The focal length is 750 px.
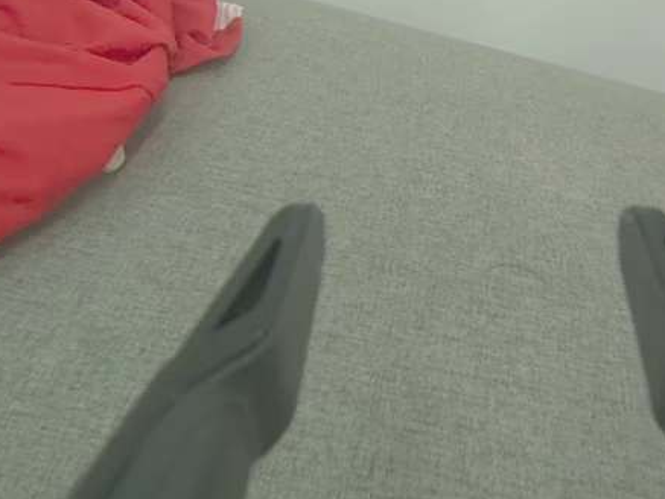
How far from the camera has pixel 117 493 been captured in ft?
0.224

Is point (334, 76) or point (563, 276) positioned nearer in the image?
point (563, 276)

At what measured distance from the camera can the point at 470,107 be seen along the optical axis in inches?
14.39

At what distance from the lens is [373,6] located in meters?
0.638

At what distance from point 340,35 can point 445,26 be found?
246 millimetres

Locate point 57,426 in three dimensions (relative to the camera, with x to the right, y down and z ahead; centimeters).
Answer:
(-7.1, 4.6, 20.7)

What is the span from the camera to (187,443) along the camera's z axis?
7.3cm

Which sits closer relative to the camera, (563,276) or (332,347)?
(332,347)

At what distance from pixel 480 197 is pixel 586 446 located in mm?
117

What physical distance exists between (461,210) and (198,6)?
6.62 inches

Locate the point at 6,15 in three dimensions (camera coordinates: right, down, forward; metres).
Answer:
(-0.133, -0.097, 0.320)

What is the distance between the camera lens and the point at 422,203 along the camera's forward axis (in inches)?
11.47

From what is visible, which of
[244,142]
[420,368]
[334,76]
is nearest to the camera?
[420,368]

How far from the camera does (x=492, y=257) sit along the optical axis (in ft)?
0.889

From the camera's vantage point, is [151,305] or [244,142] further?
[244,142]

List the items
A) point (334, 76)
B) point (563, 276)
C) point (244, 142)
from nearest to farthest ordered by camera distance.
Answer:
point (563, 276) < point (244, 142) < point (334, 76)

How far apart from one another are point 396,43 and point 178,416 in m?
0.387

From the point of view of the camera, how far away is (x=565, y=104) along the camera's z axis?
1.288 feet

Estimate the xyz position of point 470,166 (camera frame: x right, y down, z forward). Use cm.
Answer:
(6.1, -3.6, 31.6)

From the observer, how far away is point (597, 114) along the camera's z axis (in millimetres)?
389

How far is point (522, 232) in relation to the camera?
0.284 metres

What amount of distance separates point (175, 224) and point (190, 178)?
0.026 m

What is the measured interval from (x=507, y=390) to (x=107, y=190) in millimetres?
155
